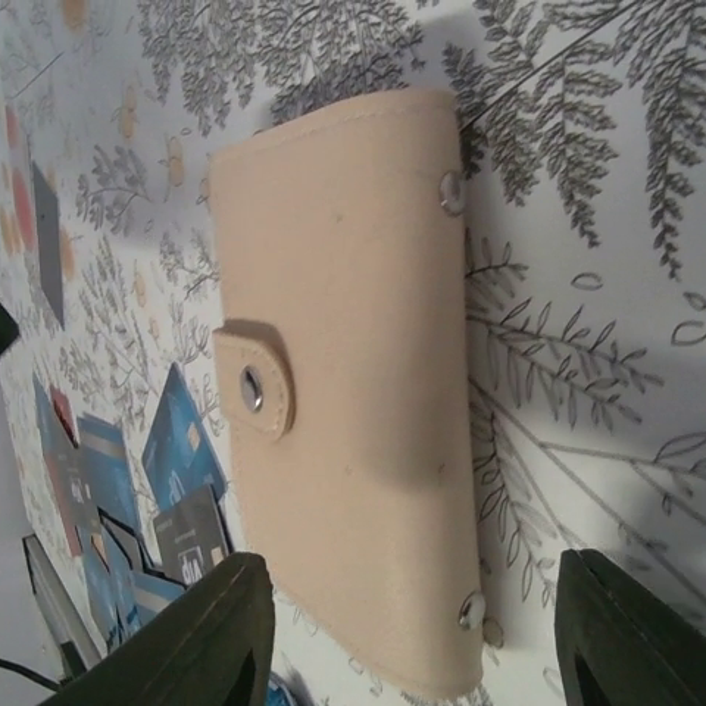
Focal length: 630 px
If I tell the robot to shift its gripper leftward in the camera frame, will that help it reach the lone dark card at (46,243)? yes
Swinging the camera to the right, is the lone dark card at (46,243) lost from view later or earlier than the middle of the current shot? earlier
